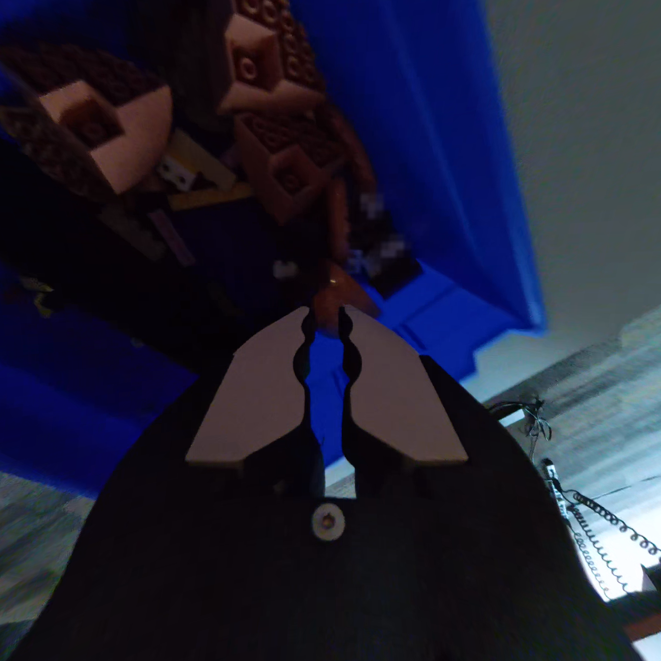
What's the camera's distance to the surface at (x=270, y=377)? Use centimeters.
8.5 centimeters from the camera.

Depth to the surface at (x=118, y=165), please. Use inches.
About 4.6 inches from the camera.

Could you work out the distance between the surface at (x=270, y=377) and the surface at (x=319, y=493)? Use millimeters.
99 millimeters

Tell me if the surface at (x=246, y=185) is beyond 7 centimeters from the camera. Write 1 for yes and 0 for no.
1

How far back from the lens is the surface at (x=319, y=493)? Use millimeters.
Roughly 150 millimeters.

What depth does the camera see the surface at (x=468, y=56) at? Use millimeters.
It's 69 millimeters away.

